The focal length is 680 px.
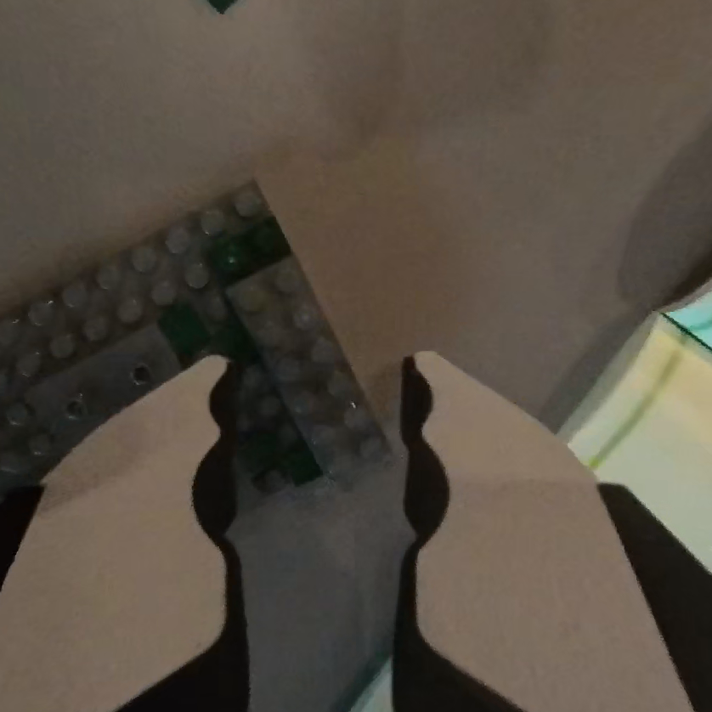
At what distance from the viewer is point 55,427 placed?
0.148 meters

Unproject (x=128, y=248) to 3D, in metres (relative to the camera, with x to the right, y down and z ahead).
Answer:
(-0.048, -0.022, 0.143)

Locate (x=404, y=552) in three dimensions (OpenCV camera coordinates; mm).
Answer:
(12, 51, 172)

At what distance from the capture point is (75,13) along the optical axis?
13.4 centimetres

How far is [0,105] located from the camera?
0.135 metres

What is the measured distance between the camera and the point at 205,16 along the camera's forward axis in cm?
13.8

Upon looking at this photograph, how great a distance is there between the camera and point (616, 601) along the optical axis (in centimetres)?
7.6

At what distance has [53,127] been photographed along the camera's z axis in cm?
13.8

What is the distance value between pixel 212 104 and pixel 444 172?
0.050 metres

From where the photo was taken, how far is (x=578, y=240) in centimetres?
15.8

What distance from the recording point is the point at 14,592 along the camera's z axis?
0.074m

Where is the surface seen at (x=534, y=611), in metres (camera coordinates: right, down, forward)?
(0.019, 0.028, 0.075)

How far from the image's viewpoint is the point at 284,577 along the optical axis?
0.166m
